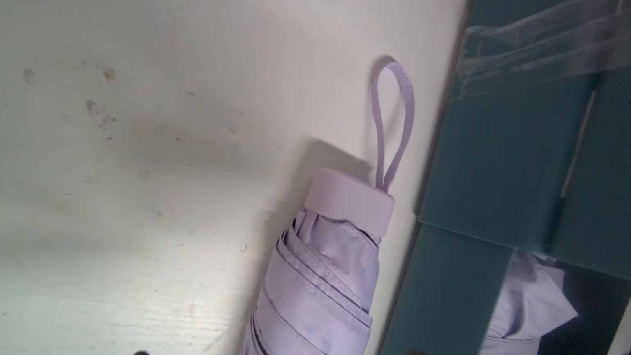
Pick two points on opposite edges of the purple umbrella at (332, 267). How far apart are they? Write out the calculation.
Physical size ≈ 6.1 cm
Opposite edges: (274, 249), (376, 282)
Size in pixels = sqrt((376 - 274)^2 + (282 - 249)^2) = 107 px
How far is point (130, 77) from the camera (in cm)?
12.3
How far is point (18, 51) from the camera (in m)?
0.107
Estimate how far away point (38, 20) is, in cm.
10.8
